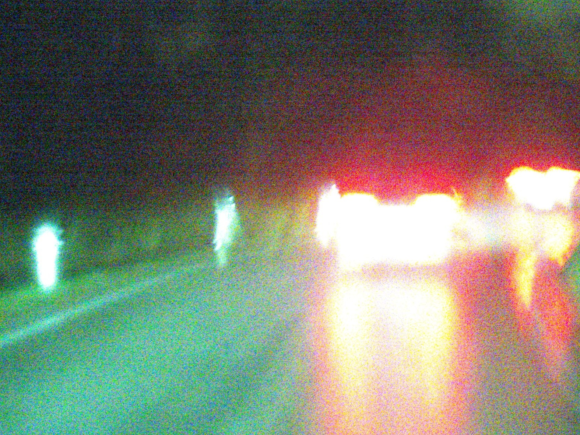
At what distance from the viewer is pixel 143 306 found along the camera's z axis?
13780 mm

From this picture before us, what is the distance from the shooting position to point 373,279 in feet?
60.8

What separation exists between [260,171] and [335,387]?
32.5 meters

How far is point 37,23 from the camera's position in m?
24.0

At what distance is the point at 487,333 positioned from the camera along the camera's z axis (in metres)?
12.3

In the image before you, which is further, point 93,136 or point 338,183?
point 338,183

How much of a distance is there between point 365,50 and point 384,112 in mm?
5749

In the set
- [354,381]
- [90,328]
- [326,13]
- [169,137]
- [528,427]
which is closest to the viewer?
[528,427]

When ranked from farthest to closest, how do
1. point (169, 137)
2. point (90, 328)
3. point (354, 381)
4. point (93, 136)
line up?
point (169, 137) → point (93, 136) → point (90, 328) → point (354, 381)

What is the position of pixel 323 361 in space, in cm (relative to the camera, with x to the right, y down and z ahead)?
(27, 116, 1020)

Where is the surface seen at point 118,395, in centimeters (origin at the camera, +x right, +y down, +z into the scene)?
(-118, 121, 868)

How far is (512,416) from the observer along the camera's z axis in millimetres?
8157

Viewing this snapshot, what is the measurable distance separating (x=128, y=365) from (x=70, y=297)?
5.32m

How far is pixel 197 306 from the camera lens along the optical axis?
14040 mm

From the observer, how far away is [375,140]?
46.2 meters

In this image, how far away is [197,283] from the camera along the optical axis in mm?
16308

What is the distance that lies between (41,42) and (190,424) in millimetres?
20287

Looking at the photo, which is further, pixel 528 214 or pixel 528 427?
pixel 528 214

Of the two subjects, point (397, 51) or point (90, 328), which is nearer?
point (90, 328)

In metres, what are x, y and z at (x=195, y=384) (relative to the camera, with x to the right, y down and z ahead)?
(-0.68, 1.20, 9.14)

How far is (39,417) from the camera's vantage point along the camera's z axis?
26.2ft

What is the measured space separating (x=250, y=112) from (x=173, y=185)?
29.3 ft

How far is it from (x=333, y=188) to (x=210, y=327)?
74.9 ft
